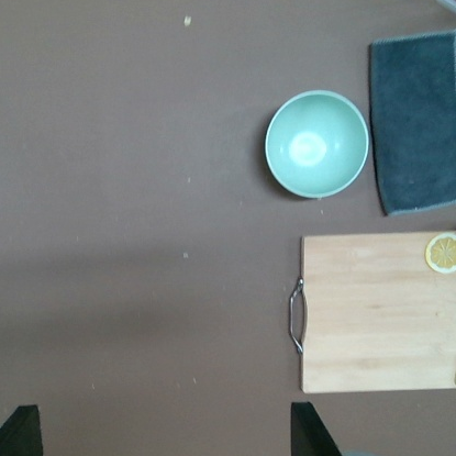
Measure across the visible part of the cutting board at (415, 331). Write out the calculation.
Physical size: about 23.6 cm
Edge pixels: (412, 233), (417, 388)
Size in the image = sqrt((417 - 412)^2 + (388 - 233)^2) = 155 px
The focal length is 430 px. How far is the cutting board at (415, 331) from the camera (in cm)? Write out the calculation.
Depth = focal length * physical size / size in the image = 430 * 23.6 / 155 = 65.5 cm
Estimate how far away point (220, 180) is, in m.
0.603
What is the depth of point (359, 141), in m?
0.557
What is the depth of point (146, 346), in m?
0.639
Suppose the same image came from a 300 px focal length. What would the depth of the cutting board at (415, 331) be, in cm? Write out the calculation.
Depth = focal length * physical size / size in the image = 300 * 23.6 / 155 = 45.7 cm
